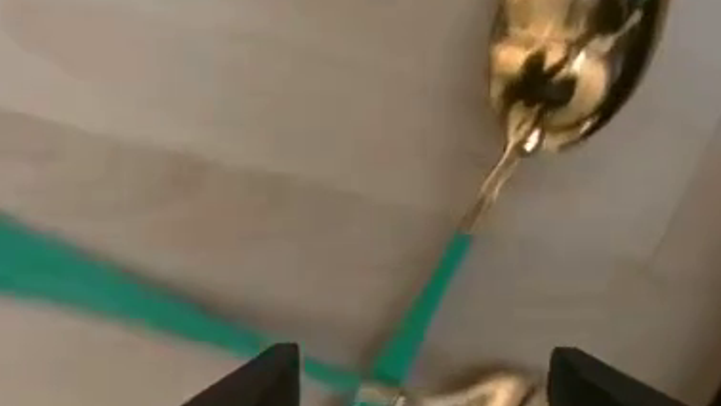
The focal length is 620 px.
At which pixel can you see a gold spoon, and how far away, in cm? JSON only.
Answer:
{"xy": [567, 20], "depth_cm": 12.7}

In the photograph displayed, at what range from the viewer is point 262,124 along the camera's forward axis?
0.464 feet

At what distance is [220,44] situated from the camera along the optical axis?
136 mm

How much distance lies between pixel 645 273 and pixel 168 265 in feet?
0.393

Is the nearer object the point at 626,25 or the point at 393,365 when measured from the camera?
the point at 626,25

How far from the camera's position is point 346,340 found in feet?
0.530

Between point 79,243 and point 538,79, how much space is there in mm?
114

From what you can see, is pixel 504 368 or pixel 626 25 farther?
pixel 504 368

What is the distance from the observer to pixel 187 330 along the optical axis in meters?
0.159

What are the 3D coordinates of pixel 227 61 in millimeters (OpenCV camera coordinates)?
(-28, -30, 137)

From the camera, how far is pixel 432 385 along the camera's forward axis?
0.547 ft

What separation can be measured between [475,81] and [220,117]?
5.7 centimetres

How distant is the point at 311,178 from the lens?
14.6cm

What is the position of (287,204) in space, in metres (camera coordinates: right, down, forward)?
(-0.017, 0.001, 0.148)

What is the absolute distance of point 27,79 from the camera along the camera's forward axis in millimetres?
138

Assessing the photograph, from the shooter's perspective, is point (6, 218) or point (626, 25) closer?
point (626, 25)

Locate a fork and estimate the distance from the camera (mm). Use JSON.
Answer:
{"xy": [168, 304], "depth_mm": 156}

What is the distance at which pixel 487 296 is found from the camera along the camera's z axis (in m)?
0.156
